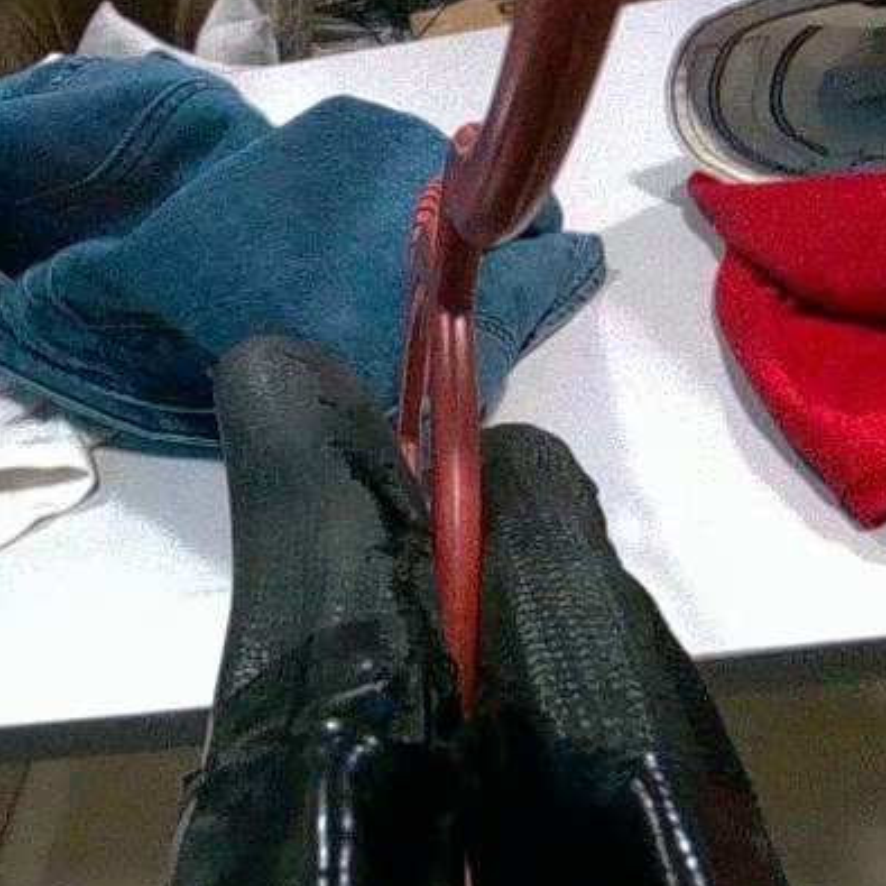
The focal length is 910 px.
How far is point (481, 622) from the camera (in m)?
0.067
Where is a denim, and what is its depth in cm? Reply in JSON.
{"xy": [200, 209], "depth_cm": 27.1}
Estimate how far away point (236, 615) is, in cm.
6.5
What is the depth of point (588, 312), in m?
0.369
